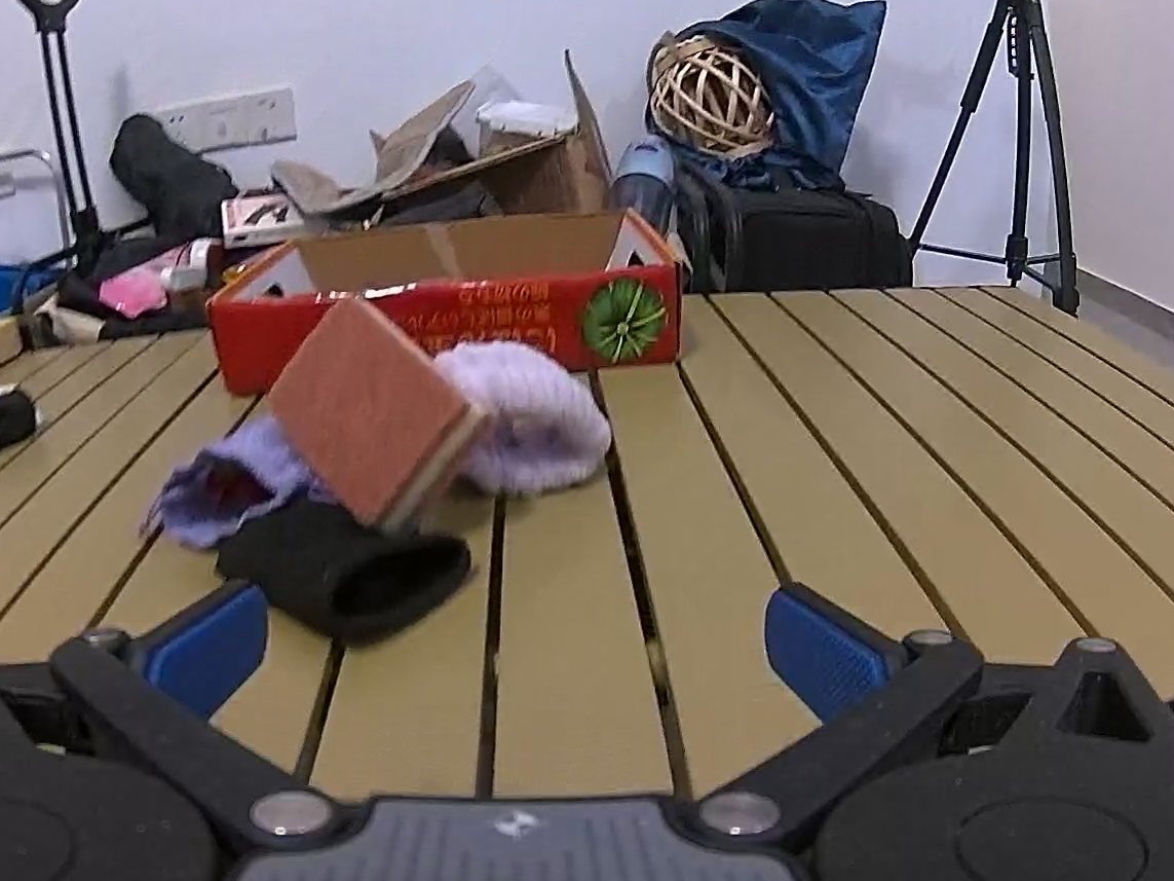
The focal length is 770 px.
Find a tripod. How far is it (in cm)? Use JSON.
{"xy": [1022, 100], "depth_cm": 89.1}
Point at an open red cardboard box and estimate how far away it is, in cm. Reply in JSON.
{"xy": [457, 310], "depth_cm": 51.0}
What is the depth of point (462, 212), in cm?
75.7
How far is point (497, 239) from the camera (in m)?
0.721
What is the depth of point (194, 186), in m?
1.093
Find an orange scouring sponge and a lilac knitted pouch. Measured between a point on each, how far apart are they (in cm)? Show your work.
Orange scouring sponge: pixel (370, 410), depth ≈ 33.2 cm
Lilac knitted pouch: pixel (524, 424), depth ≈ 36.2 cm
Offset in the image plane ≈ 6.8 cm
Depth offset = 36.2 - 33.2 = 3.0 cm
Total distance = √(offset in the image plane² + depth offset²) = √(6.8² + 3.0²) = 7.4 cm
